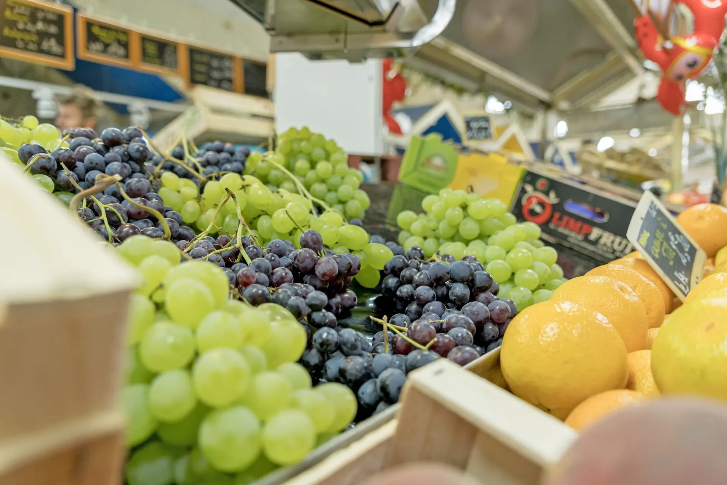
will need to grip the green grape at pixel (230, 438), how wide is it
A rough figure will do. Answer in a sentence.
It's about 1 inch across.
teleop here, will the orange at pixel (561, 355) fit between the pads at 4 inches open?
yep
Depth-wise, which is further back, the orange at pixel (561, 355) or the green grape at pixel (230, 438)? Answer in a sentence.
The orange is the more distant one.
